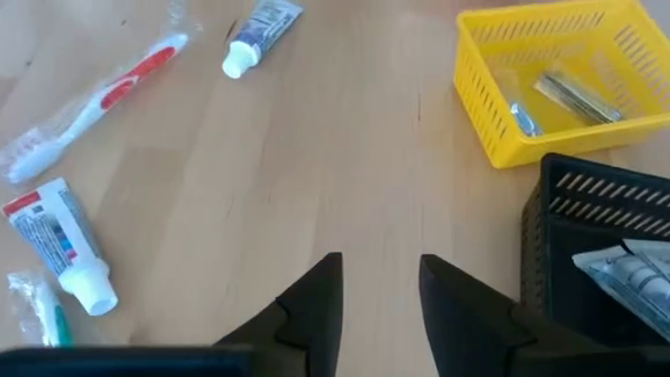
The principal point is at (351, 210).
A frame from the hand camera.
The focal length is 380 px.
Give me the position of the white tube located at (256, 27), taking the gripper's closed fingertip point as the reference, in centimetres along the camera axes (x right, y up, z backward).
(-8.5, 16.3, -19.0)
